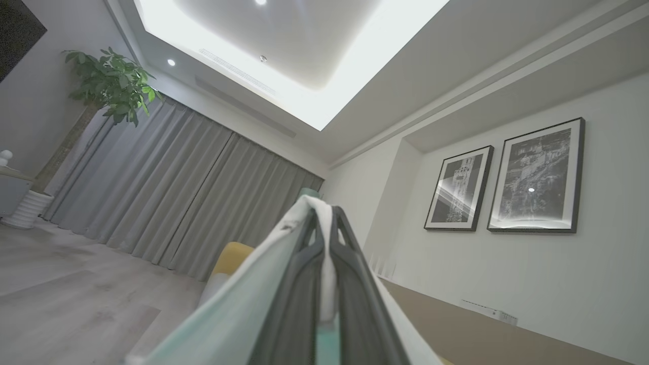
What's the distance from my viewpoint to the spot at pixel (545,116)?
About 1423 mm.
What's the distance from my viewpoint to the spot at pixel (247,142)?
About 3727 mm.
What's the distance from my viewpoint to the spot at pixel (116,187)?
About 3014 mm.
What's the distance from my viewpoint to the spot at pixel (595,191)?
About 1035 mm.
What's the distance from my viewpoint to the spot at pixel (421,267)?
About 1741 mm.
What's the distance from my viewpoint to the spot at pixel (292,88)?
About 3012 mm.
